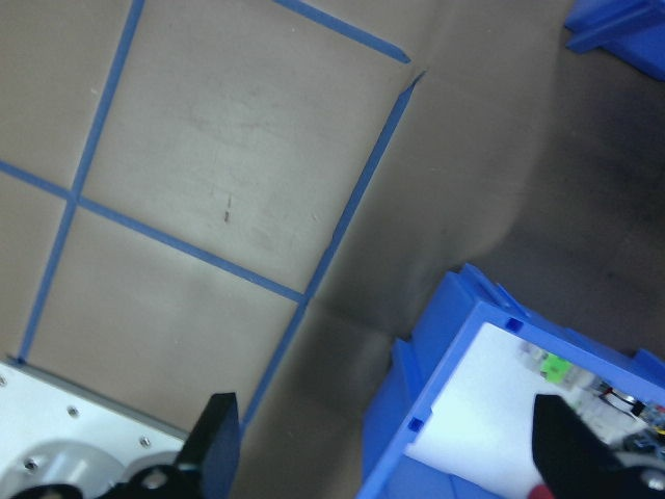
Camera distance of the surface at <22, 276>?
About 448 mm from the camera.

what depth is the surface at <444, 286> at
Maybe 415 mm.

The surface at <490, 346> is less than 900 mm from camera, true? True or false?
True

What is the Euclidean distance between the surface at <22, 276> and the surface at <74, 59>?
I get 203 mm.

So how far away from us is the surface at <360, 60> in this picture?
About 394 mm from the camera.

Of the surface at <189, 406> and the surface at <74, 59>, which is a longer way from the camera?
The surface at <189, 406>, I'd say.

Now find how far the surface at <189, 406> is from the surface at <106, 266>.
Somewhere around 157 mm.

